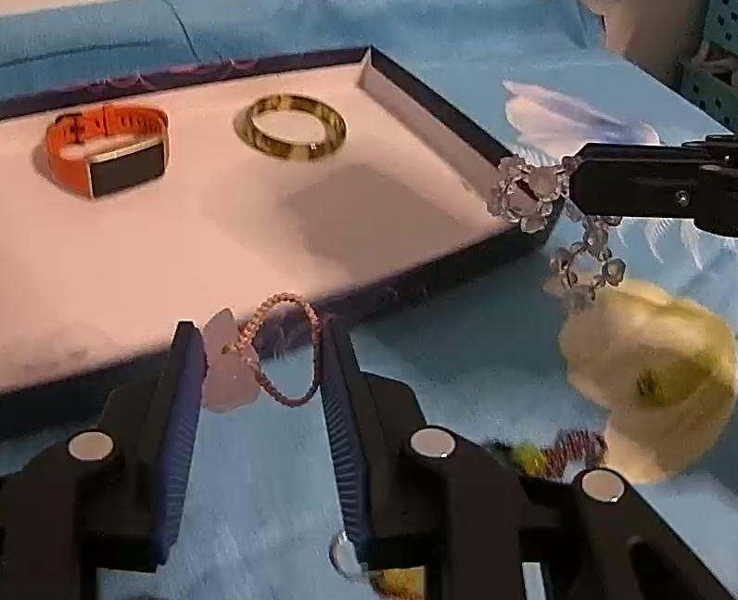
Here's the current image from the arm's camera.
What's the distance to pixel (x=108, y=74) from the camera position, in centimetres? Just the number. 33.5
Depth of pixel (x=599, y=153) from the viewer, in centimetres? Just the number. 18.5
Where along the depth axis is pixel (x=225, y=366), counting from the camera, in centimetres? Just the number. 13.9
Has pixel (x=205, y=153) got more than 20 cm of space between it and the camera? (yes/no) Yes.
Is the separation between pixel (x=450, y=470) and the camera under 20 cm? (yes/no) Yes.
